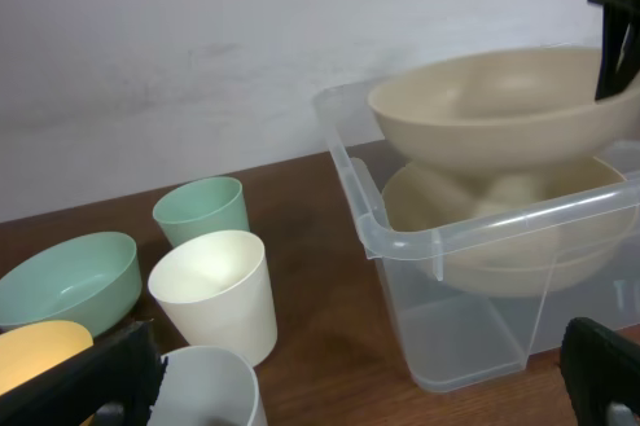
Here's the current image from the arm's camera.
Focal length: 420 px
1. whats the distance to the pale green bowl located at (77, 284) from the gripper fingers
0.433 meters.
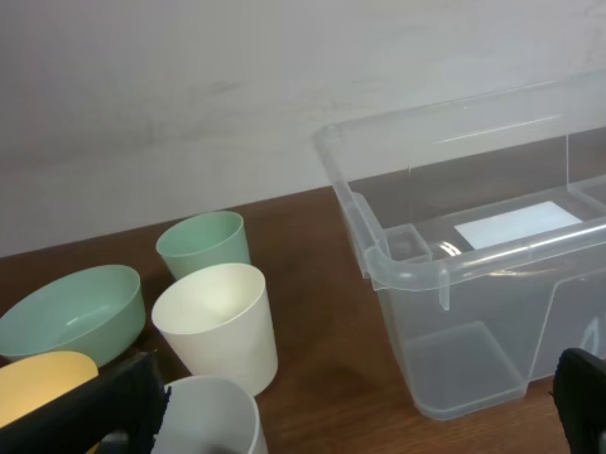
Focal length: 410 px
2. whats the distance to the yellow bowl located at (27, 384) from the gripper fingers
0.335 meters.
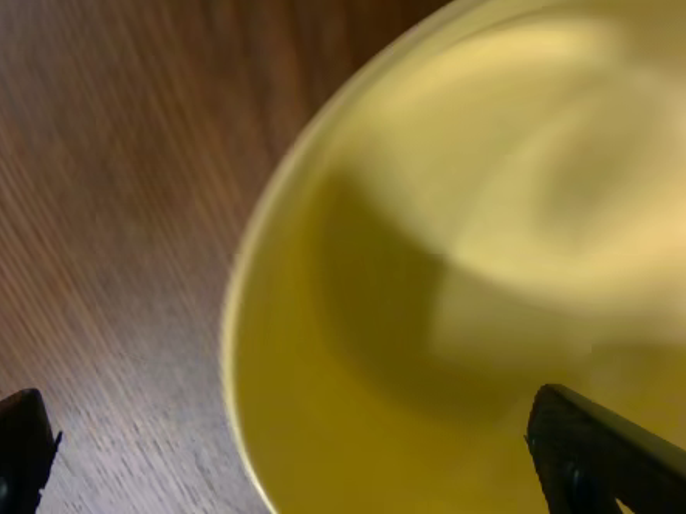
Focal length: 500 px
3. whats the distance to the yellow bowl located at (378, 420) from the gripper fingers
0.037 meters.
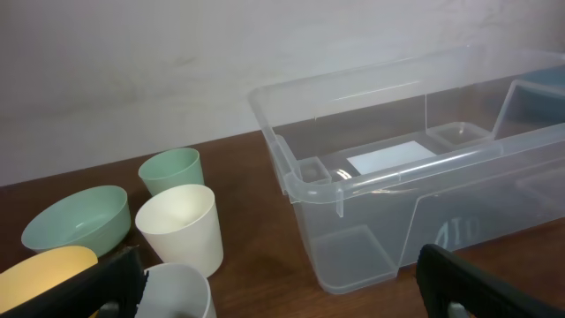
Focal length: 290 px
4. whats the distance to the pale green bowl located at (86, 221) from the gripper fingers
0.432 meters.
